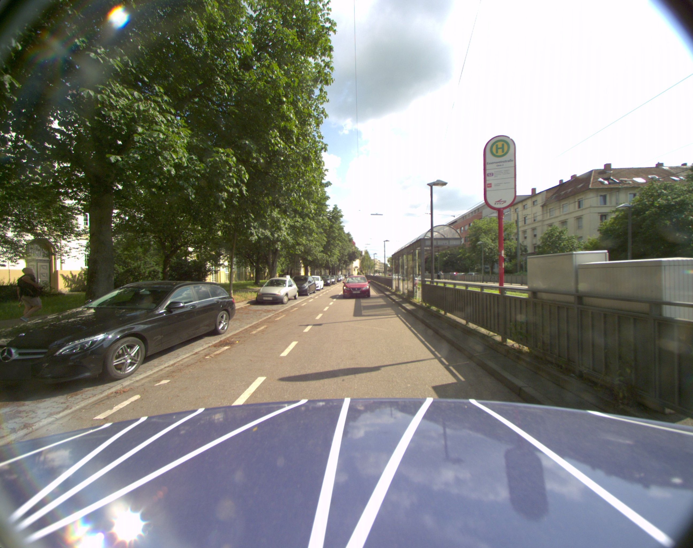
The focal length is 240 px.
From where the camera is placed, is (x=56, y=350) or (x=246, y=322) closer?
(x=56, y=350)

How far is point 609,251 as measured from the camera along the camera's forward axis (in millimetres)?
26028

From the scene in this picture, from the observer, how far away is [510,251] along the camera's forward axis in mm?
45652

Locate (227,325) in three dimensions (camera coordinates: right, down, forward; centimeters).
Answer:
(-348, 141, 706)

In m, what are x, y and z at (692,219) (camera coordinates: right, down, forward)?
(25.79, -4.27, 18.19)

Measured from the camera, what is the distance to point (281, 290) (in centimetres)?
1327

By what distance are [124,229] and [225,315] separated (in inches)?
371

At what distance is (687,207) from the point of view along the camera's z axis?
18659mm

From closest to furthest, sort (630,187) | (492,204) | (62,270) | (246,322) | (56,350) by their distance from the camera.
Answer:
(56,350) < (492,204) < (246,322) < (62,270) < (630,187)

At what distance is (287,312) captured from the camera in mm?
11379

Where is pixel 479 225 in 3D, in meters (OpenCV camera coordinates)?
(25.93, -9.99, 48.00)

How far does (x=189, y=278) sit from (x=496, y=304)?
31078mm

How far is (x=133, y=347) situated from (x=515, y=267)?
161ft

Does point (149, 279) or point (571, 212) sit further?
point (571, 212)

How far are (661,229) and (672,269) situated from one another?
3.67m

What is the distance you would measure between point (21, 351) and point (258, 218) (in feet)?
27.0

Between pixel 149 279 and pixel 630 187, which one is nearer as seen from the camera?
pixel 149 279

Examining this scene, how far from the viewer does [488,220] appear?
49.5 meters

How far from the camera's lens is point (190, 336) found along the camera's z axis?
5331 millimetres

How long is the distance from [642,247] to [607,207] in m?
28.4

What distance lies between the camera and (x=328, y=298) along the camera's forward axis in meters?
17.0

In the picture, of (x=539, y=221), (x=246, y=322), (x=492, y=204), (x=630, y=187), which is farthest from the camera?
(x=539, y=221)

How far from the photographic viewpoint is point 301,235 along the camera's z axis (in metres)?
24.8
